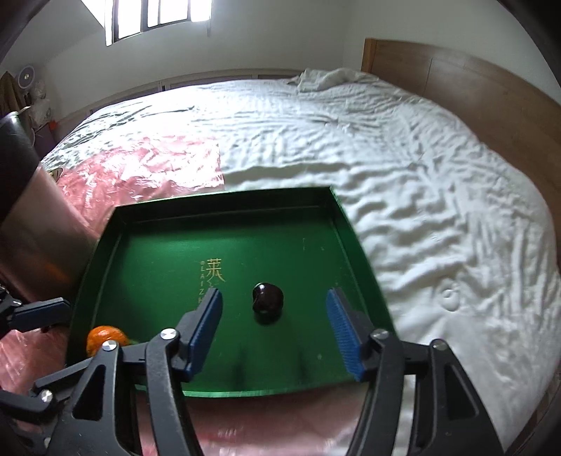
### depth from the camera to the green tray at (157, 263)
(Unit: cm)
22.1 centimeters.

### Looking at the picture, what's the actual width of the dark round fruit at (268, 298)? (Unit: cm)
2.7 centimeters.

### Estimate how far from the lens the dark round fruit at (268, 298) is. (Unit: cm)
17.7 centimeters.

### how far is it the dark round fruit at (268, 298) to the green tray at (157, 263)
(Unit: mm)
137 millimeters.

